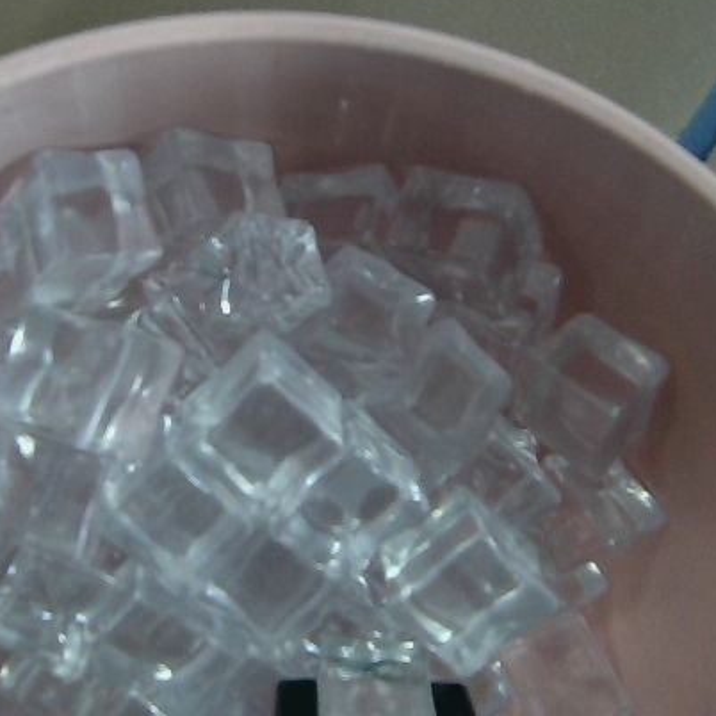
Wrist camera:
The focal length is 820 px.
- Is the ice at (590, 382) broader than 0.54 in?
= yep
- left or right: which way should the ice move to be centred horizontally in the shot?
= left
